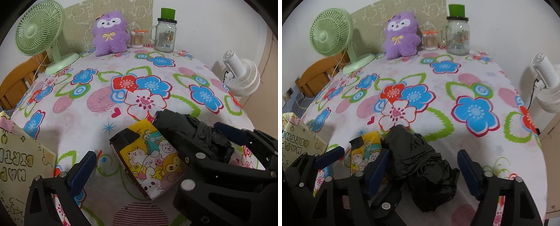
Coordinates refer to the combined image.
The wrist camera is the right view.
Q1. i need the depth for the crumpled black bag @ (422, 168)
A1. Maybe 0.095 m.

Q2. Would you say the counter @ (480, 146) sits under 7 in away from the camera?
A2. Yes.

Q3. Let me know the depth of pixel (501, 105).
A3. It's 0.171 m away.

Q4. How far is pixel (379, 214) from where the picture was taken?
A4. The camera is 0.053 m from pixel (379, 214).

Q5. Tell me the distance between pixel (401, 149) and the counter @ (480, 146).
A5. Best guess: 0.099 m.

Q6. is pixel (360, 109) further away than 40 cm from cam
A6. No.

